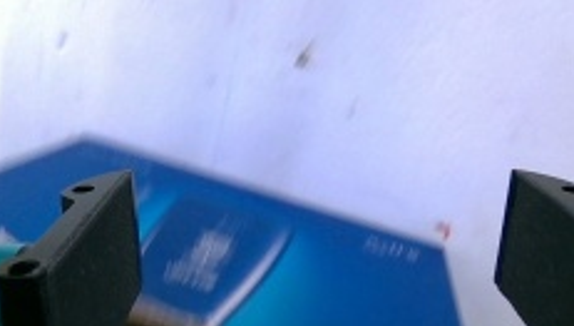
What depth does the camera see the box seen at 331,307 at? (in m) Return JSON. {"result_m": 0.238}
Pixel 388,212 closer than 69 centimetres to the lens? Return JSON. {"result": true}
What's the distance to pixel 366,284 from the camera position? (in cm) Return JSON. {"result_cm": 26.7}
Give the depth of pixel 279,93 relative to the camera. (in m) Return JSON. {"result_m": 0.334}
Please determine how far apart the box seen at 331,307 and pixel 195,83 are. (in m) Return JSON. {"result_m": 0.171}
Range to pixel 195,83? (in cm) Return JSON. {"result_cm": 34.0}
